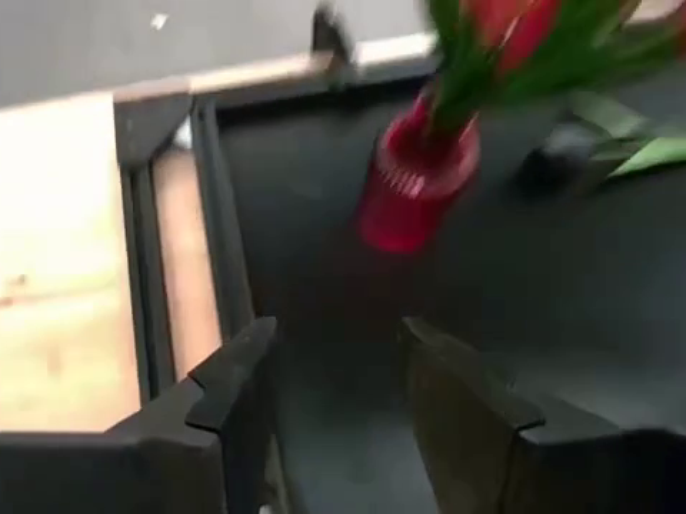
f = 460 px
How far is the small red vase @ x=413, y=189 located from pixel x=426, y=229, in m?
Looks like 0.053 metres.
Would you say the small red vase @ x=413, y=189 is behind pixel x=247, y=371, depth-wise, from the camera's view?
yes
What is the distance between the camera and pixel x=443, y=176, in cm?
I'd estimate 26.2 centimetres.
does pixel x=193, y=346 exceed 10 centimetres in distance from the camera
yes
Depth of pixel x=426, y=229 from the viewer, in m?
Roughly 0.314 metres.
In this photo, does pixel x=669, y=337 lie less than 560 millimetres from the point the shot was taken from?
yes
